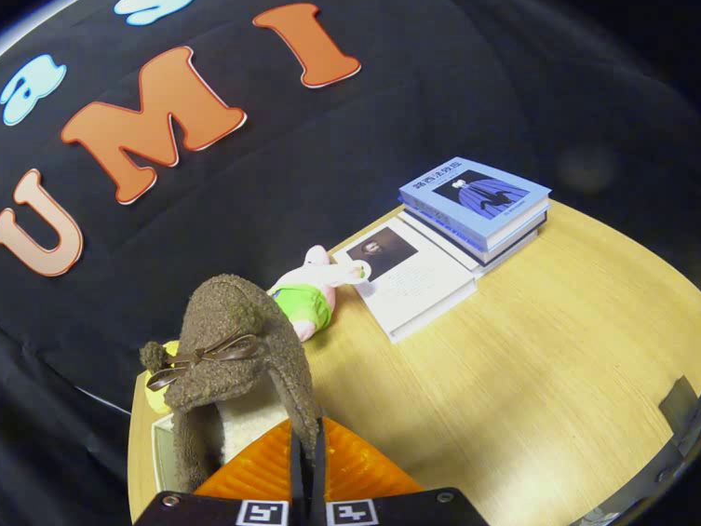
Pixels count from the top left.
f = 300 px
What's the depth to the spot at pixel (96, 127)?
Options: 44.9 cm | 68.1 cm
44.9 cm
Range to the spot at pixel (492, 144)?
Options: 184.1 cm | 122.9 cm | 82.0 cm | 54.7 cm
82.0 cm
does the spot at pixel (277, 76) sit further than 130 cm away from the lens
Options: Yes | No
No
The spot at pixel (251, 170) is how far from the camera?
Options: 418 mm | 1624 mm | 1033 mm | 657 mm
657 mm
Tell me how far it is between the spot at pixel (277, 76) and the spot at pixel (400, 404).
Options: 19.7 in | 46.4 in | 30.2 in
30.2 in
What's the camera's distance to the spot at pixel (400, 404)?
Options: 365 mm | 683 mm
365 mm
